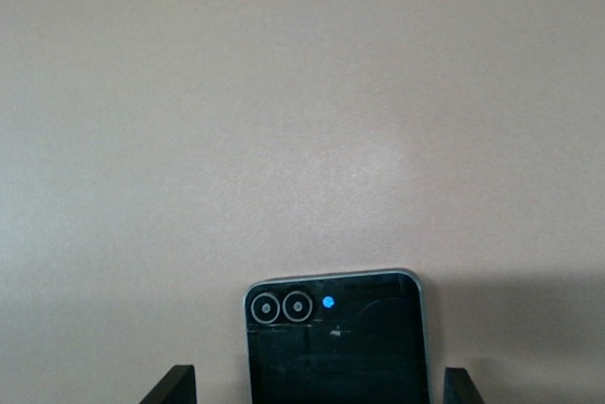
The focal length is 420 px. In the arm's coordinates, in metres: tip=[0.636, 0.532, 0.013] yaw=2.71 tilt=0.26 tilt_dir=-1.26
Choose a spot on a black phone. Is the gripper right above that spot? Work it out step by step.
Black phone: pixel (338, 343)
Where the gripper would land: (329, 371)
Gap right in the image ≈ 0.004 m
Gap up in the image ≈ 0.012 m
Image right, in the arm's axes = (cos(yaw), sin(yaw)) = (cos(2.71), sin(2.71)) = (-0.908, 0.418)
Image up, in the arm's axes = (-sin(yaw), cos(yaw)) = (-0.418, -0.908)
Move = gap right · image right + gap up · image up = 0.004 · (-0.908, 0.418) + 0.012 · (-0.418, -0.908) = (-0.009, -0.009) m
Target = tip + move = (0.636, 0.532) + (-0.009, -0.009) = (0.627, 0.523) m
Length of the move = √((-0.009)² + (-0.009)²) = 0.013 m
Lined up (within 0.02 m)? 0.013 < 0.02, so yes
